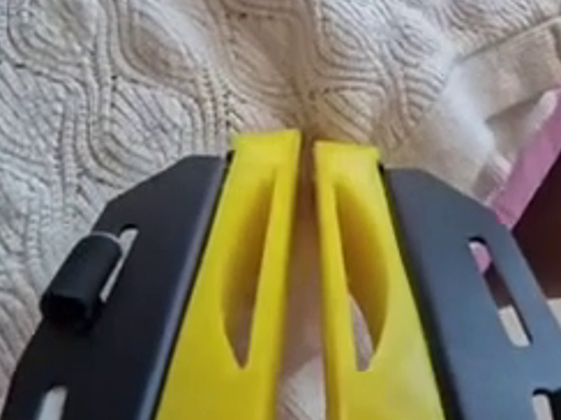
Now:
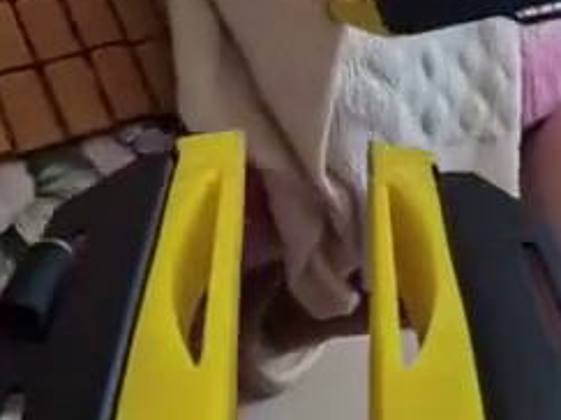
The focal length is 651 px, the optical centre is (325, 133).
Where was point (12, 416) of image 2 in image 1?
on the gripper
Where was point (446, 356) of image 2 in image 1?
moved
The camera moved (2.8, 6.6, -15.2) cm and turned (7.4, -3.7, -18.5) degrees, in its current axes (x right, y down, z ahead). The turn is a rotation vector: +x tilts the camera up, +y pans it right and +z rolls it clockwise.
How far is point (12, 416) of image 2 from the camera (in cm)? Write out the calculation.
In image 1: it moves with the camera, so can't triangulate
Depth ~ 7.0 cm
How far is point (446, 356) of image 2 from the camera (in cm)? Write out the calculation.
In image 1: it moved, so can't triangulate
Depth ~ 7.9 cm
